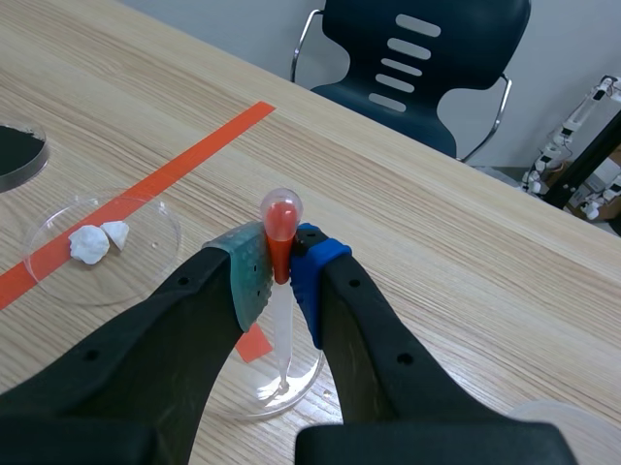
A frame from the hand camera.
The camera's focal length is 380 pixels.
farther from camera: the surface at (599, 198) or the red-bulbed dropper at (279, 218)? surface at (599, 198)
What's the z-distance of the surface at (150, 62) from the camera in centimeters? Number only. 41.1
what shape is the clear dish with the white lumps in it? It's round.
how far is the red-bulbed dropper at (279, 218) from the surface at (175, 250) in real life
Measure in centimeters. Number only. 18.4
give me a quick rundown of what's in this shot A gripper is holding a clear plastic dropper over a light wood table with clear round dishes, a strip of red tape and a dark chair behind it.
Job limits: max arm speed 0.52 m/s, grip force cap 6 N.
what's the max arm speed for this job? The max arm speed is 0.52 m/s.
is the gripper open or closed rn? It's closed on the dropper.
